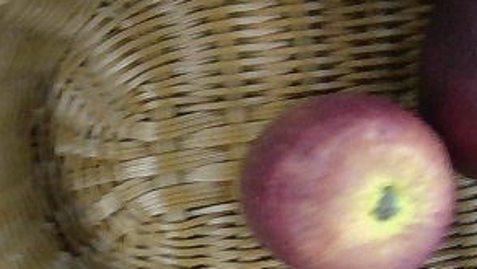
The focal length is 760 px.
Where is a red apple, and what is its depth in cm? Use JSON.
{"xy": [347, 176], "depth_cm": 27.1}
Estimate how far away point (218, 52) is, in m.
0.32
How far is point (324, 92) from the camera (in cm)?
32.9
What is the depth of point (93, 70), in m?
0.33
